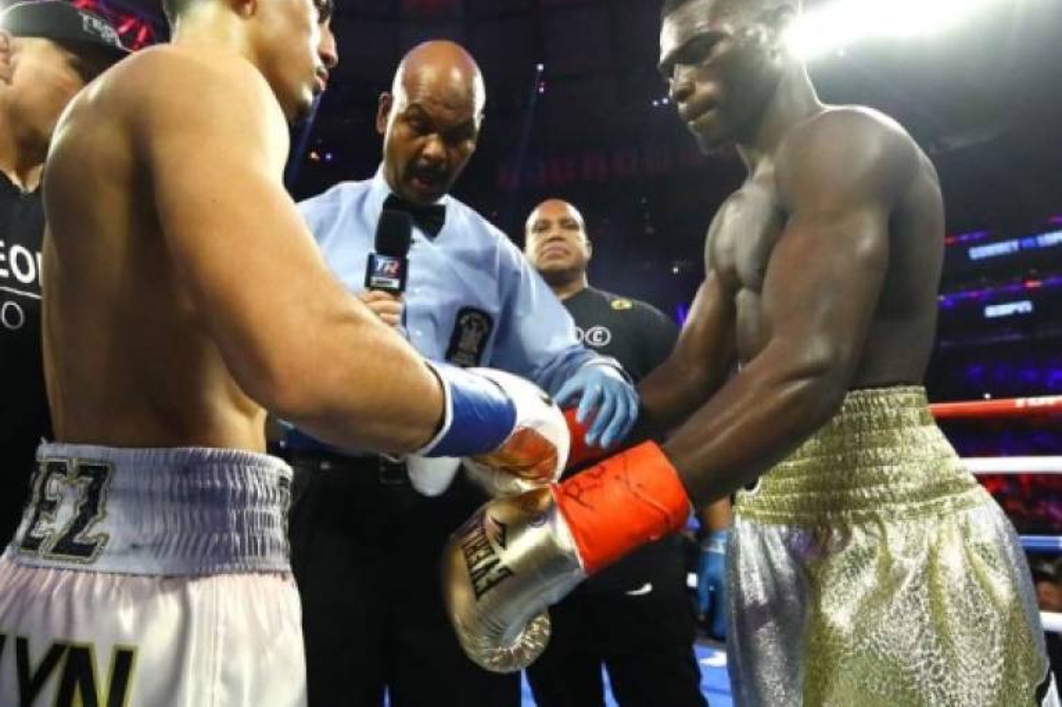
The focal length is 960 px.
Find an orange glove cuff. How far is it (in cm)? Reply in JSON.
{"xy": [623, 505], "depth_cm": 104.0}
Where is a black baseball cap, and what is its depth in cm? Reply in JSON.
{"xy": [63, 25], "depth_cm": 157.9}
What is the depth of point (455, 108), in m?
1.60
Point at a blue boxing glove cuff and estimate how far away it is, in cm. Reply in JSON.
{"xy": [470, 415], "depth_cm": 88.6}
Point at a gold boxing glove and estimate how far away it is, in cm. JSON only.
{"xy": [551, 549], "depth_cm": 102.8}
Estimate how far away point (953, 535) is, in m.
1.13
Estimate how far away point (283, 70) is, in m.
1.10
